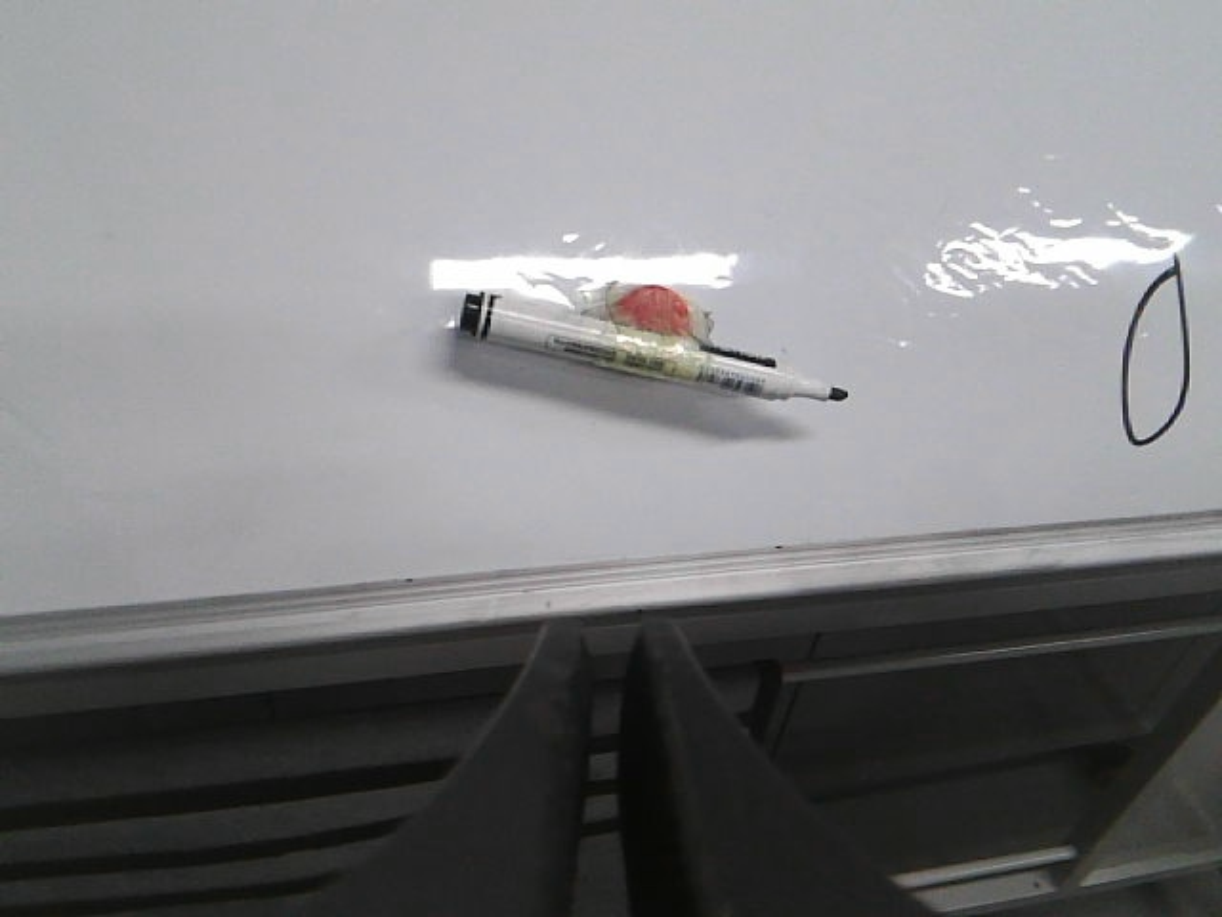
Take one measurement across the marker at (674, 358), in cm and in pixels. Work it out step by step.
True size: about 13.6 cm
Opposite edges: (463, 311), (846, 397)
Apparent size = sqrt((846 - 463)^2 + (397 - 311)^2) = 393 px
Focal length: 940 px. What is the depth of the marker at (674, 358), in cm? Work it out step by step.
Depth = focal length * true size / apparent size = 940 * 13.6 / 393 = 32.5 cm
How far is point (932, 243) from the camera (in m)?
0.354
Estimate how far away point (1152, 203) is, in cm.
37.2
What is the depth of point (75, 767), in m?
0.378
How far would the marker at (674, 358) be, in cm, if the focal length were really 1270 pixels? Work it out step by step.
Depth = focal length * true size / apparent size = 1270 * 13.6 / 393 = 43.9 cm
